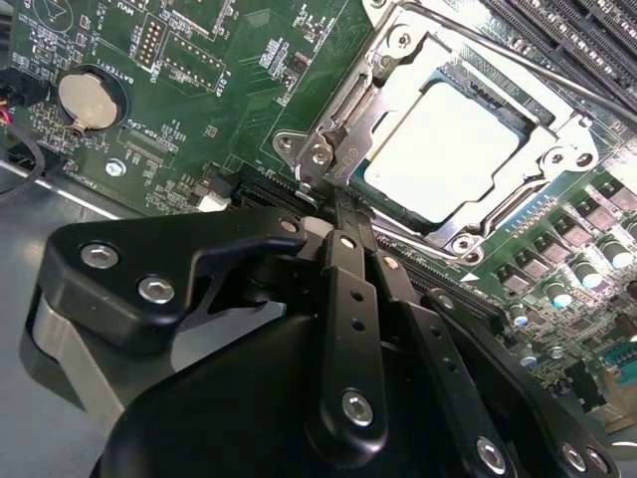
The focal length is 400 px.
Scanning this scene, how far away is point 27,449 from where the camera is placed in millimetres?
245

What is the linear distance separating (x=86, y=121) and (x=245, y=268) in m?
0.088

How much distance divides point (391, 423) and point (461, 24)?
0.113m

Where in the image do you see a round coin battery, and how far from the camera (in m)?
(88, 98), 0.134 m

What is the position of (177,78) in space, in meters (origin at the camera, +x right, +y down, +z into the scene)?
(-0.048, -0.055, 0.135)

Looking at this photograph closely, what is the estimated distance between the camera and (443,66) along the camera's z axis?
0.406 feet

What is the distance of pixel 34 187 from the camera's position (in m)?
0.151

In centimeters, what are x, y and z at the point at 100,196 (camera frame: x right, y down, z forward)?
(-9.0, -1.7, 16.4)

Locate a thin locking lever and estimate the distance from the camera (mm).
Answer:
[552,75], 125 mm

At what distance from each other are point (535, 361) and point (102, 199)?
0.218 meters

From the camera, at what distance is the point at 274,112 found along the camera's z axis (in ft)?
0.457

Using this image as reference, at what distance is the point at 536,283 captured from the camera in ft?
0.586

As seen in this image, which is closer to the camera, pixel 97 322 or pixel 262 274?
pixel 97 322

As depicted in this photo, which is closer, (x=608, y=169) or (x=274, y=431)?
(x=274, y=431)

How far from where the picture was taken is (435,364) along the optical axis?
81 millimetres

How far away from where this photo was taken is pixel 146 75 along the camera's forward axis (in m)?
0.135

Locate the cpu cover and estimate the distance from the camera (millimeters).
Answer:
(552, 160), 138 millimeters

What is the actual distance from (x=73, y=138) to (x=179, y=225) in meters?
0.095

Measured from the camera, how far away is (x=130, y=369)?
0.066 m

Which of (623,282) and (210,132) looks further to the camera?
(623,282)
